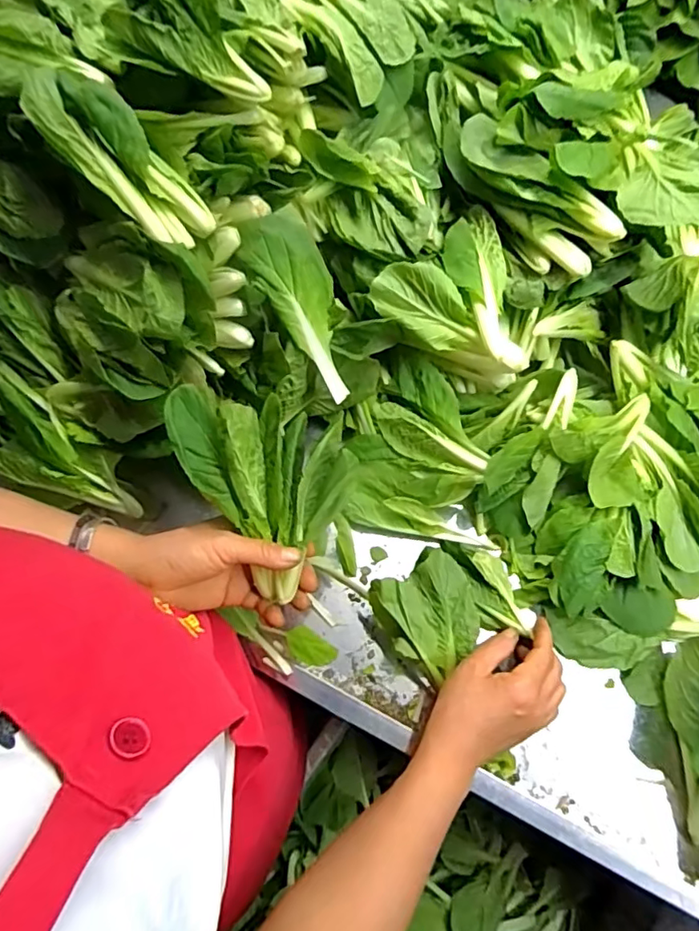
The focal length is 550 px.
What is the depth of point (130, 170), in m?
0.401
